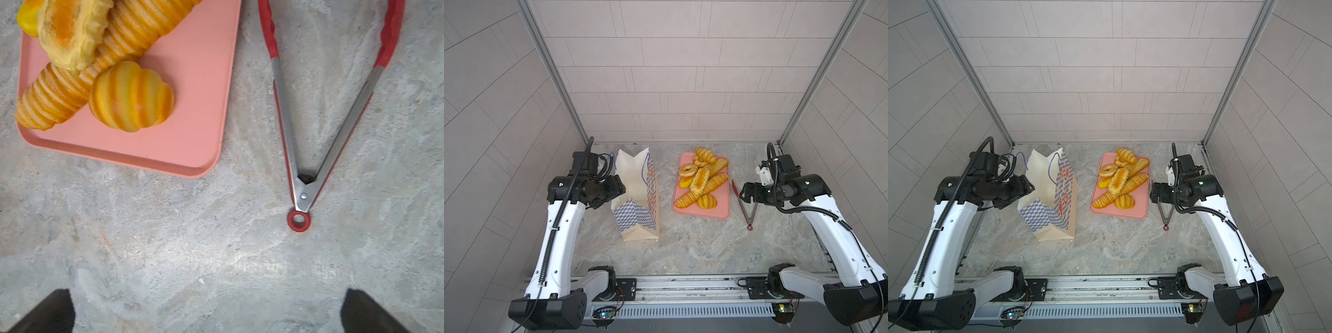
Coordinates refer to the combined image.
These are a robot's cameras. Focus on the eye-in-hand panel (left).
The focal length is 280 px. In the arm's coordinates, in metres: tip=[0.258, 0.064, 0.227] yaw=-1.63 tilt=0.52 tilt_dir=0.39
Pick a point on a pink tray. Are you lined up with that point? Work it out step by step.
Pink tray: pixel (191, 83)
Spot straight below the gripper: (256, 191)
Offset right in the image ≈ -0.072 m
Offset up in the image ≈ 0.111 m
Image right, in the arm's axes = (cos(yaw), sin(yaw)) = (cos(-1.63), sin(-1.63)) = (-0.059, -0.998)
Image up, in the arm's axes = (-sin(yaw), cos(yaw)) = (0.998, -0.059)
Move = offset right × image right + offset up × image up = -0.072 × (-0.059, -0.998) + 0.111 × (0.998, -0.059) = (0.115, 0.065) m
New position = tip + move = (0.258, 0.064) + (0.115, 0.065) = (0.373, 0.129) m
Distance to move = √(0.115² + 0.065²) = 0.132 m
Lined up (within 0.02 m)? 0.132 ≥ 0.02, so no
